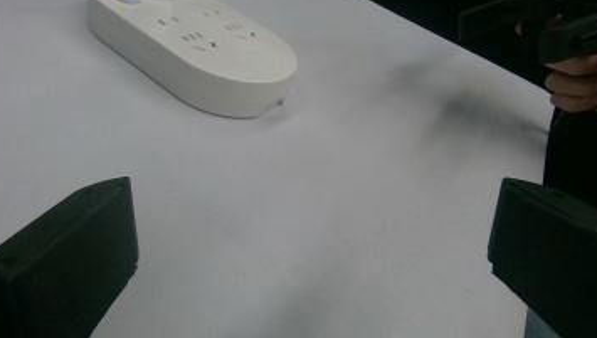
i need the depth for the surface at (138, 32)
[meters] approximately 0.235 meters
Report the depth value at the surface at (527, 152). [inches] approximately 14.3 inches
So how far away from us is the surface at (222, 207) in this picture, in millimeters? approximately 192 millimeters
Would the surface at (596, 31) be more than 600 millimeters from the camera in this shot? no
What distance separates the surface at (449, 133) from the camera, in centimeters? approximately 33.8 centimeters
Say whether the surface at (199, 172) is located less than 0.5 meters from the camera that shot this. yes
